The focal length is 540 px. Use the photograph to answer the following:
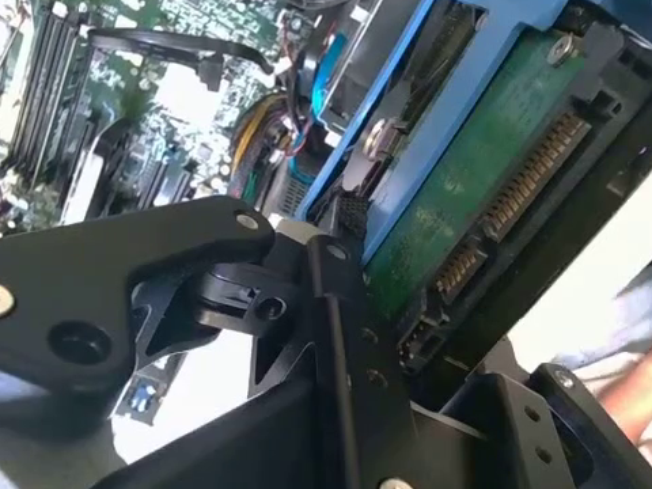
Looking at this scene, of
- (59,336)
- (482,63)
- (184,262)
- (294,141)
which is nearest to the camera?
(59,336)

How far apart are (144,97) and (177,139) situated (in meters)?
0.039

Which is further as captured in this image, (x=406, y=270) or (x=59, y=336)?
(x=406, y=270)

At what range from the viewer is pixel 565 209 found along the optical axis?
9.1 centimetres

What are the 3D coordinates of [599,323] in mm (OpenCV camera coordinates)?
(387, 112, 727)

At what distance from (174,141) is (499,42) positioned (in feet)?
1.241

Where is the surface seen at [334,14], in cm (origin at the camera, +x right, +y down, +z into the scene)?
(0.5, -13.1, 30.9)

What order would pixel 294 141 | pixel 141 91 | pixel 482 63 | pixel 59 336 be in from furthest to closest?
pixel 141 91 → pixel 294 141 → pixel 482 63 → pixel 59 336

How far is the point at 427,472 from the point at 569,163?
0.182 feet

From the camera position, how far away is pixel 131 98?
435 millimetres

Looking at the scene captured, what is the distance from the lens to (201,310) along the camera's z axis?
10.4cm

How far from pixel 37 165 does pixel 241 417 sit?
1.474ft

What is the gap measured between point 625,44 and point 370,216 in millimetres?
70

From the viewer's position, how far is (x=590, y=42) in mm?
86

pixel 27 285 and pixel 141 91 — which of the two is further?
pixel 141 91

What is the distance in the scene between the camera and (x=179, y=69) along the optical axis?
415 millimetres

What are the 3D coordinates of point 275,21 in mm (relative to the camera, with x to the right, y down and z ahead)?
(-37, -163, 402)

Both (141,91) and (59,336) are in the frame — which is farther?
(141,91)

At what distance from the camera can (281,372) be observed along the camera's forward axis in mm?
102

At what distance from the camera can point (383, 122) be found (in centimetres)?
16.1

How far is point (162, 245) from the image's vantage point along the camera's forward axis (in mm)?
89

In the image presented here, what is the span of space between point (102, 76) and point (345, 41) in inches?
8.17

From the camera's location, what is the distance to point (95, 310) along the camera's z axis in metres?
0.071
